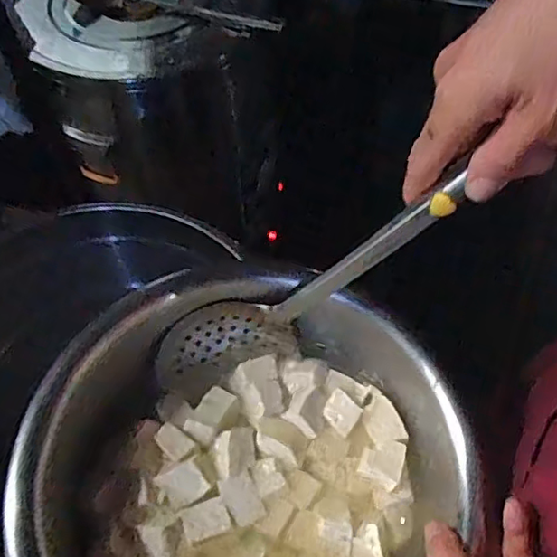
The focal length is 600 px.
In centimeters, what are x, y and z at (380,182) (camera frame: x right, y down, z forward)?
(19.9, -18.8, 115.9)

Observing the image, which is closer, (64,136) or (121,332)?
(121,332)

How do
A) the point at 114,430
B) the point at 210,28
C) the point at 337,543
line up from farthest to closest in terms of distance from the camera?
the point at 210,28 > the point at 114,430 > the point at 337,543

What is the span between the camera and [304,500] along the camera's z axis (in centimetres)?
44.1

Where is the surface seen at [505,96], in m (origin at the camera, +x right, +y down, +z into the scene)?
(0.114, -0.092, 0.296)

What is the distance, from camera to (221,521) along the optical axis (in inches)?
16.71

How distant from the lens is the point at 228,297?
0.473 metres

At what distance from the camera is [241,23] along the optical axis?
0.900 m

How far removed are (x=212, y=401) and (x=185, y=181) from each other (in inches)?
26.13

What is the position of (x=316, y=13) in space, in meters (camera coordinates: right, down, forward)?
(0.069, -0.475, 1.068)

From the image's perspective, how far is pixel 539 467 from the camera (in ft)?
1.298

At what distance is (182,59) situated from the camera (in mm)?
903

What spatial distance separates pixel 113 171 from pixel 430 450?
0.746 metres

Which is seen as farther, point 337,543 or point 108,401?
point 108,401

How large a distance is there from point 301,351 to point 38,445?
0.686ft

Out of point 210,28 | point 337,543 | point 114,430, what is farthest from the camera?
point 210,28

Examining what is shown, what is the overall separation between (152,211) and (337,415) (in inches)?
12.12

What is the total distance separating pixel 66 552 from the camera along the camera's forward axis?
1.334 feet

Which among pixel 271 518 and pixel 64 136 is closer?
pixel 271 518

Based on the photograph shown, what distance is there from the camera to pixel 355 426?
1.531 feet

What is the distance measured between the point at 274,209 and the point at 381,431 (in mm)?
764

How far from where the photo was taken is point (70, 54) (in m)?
0.890

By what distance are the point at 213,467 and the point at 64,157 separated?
695mm
